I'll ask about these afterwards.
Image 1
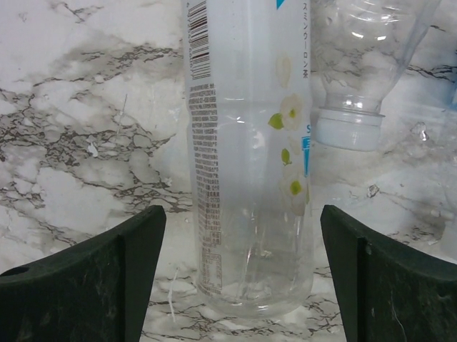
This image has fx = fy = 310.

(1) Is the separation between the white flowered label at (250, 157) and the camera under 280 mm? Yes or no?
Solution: Yes
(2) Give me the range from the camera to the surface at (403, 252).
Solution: 84 mm
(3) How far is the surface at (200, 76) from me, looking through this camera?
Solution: 139 mm
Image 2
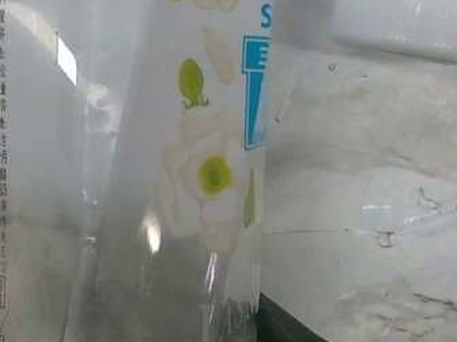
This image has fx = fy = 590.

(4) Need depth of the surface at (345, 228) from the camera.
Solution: 159 mm
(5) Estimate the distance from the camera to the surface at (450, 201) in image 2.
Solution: 156 mm
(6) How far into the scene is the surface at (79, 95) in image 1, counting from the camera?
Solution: 211 mm
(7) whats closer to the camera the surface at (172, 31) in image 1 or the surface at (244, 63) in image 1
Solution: The surface at (244, 63) in image 1
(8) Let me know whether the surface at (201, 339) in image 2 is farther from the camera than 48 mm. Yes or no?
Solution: Yes
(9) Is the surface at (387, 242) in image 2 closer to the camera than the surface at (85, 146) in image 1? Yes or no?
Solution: Yes
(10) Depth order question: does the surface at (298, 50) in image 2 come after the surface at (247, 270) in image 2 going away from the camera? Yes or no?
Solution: Yes
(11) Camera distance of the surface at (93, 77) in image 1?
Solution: 207 mm
